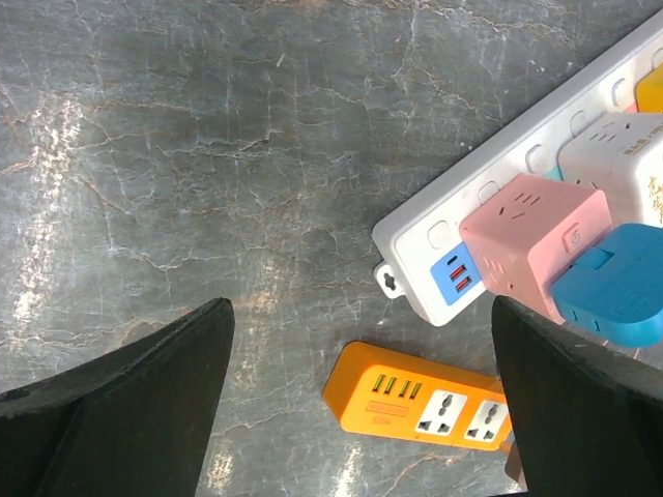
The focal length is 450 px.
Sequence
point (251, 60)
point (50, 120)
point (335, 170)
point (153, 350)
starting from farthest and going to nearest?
point (335, 170) > point (251, 60) > point (50, 120) > point (153, 350)

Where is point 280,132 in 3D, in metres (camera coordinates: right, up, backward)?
(-0.027, 0.063, -0.245)

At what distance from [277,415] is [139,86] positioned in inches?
8.22

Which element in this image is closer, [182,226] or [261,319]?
[182,226]

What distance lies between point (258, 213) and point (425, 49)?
0.14m

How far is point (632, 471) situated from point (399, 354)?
24.2cm

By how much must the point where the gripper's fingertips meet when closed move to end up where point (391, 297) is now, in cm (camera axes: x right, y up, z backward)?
(3.0, -1.4, -14.8)

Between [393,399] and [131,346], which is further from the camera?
[393,399]

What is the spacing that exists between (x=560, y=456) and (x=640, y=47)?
313mm

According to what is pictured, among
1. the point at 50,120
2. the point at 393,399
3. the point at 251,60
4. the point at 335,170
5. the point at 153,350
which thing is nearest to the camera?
the point at 153,350

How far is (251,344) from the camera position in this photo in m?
0.27

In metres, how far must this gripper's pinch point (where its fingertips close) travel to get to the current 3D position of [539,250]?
0.12

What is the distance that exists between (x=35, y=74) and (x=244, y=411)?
21.0 centimetres

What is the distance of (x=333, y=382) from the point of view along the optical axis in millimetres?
296

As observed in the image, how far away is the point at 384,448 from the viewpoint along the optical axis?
13.42 inches

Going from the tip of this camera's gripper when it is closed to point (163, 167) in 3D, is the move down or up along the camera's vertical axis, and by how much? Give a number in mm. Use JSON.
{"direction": "up", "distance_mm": 59}

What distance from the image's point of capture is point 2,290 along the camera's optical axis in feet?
0.72

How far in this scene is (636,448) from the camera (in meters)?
0.07

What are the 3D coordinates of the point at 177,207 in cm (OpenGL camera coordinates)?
(-7.9, 2.1, -23.7)

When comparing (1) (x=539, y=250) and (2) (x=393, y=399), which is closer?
(1) (x=539, y=250)

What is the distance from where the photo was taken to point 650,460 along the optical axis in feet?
0.21

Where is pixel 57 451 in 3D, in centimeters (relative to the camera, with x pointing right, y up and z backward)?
(-3.9, -2.9, -6.7)

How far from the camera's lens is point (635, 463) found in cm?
6.7

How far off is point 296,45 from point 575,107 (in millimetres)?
183

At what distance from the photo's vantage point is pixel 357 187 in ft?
0.89

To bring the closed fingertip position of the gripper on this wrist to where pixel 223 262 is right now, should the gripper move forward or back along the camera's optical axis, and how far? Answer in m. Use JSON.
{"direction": "forward", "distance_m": 0.105}

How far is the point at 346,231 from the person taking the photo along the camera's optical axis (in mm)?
277
